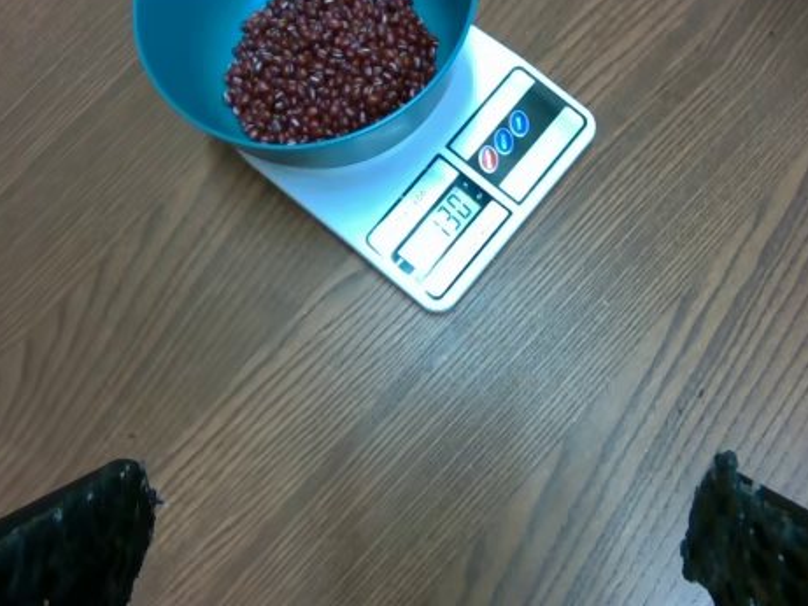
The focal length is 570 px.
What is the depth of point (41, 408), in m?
0.34
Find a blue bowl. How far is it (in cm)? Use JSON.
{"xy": [191, 9], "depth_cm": 30.2}
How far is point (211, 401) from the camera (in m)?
0.33
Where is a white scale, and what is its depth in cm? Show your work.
Location: (425, 205)
Edges: (343, 239), (503, 46)
Size in pixels = sqrt((503 - 343)^2 + (239 - 46)^2) = 251 px
Real size: about 15.1 cm
Distance = focal length * real size / size in pixels = 570 * 15.1 / 251 = 34.3 cm
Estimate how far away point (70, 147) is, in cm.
37.8
